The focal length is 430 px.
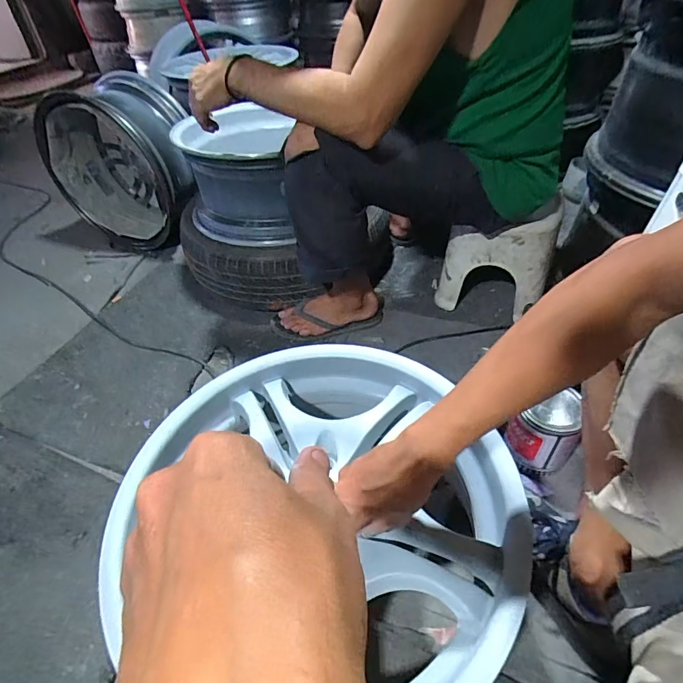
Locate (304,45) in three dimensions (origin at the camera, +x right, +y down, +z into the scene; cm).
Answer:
(-17.4, -137.3, 199.4)

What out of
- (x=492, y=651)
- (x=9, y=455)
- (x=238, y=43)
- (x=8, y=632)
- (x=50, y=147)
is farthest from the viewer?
(x=238, y=43)

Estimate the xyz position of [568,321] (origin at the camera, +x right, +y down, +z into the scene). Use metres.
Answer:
(0.181, -0.016, 0.344)

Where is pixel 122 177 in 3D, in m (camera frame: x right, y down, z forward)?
(-0.665, -0.500, 1.308)

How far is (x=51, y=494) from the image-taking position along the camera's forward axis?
73.1cm

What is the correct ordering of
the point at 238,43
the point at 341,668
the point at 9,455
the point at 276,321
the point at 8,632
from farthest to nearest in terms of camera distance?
the point at 238,43 → the point at 276,321 → the point at 9,455 → the point at 8,632 → the point at 341,668

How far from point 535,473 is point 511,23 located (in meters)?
0.66

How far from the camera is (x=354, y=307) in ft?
3.18

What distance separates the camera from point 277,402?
592 mm

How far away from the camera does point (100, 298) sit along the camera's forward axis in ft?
3.65

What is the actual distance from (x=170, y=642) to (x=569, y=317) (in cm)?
34.3

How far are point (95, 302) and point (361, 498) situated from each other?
977 millimetres

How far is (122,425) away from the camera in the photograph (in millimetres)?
841

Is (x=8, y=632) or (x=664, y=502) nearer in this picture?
(x=664, y=502)

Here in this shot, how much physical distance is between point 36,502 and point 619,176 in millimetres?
1185

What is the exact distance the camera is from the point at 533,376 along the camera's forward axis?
36.0 cm

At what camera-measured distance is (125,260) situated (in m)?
1.20

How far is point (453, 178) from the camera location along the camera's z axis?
0.72 metres

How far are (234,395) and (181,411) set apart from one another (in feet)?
0.25

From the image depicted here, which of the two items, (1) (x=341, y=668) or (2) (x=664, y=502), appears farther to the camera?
(2) (x=664, y=502)

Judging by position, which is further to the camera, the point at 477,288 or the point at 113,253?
the point at 113,253

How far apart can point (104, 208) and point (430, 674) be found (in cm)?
136.3

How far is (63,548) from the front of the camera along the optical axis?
26.48 inches
